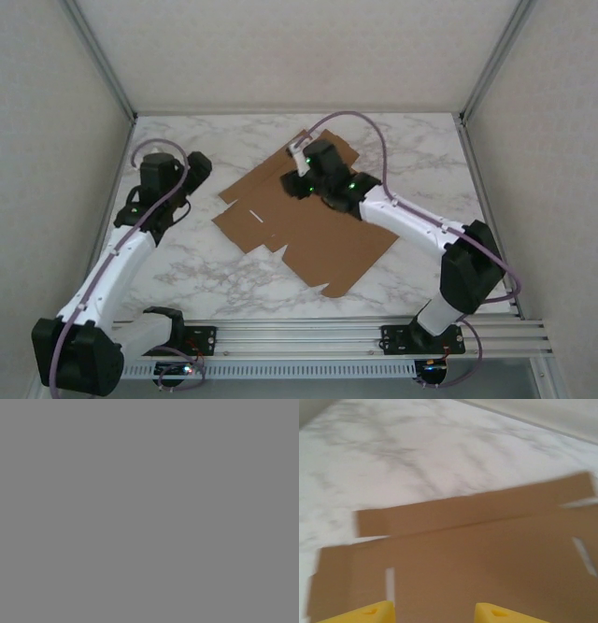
The arm's lateral step to align the jaws with the cardboard at pixel [477, 551] is 61 millimeters right.
The axial distance from the jaws to the cardboard at pixel [477, 551] is 201 millimeters.
